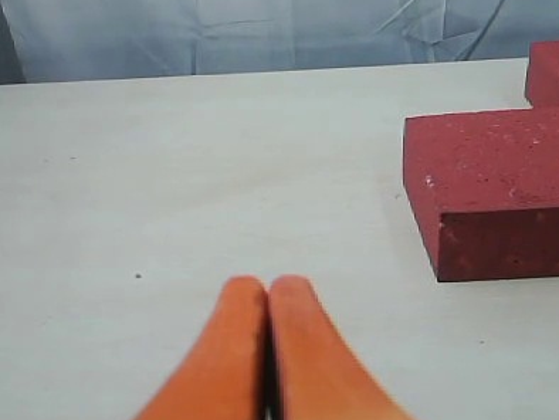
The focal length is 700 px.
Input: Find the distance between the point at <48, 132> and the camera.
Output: approximately 58.9 cm
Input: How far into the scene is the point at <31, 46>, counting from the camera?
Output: approximately 73.5 cm
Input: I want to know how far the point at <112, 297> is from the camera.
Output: approximately 41.2 cm
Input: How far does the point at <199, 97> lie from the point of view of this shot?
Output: approximately 63.1 cm
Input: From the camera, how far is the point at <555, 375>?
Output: approximately 35.2 cm
